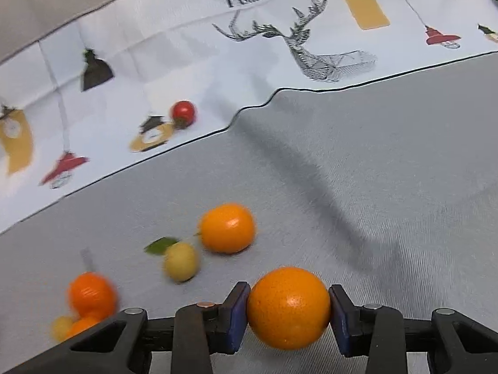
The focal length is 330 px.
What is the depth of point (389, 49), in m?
0.427
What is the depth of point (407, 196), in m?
0.240
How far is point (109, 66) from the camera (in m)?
0.404
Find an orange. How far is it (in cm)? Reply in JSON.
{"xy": [287, 306], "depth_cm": 11.5}
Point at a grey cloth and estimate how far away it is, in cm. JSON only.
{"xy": [293, 157], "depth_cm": 27.6}
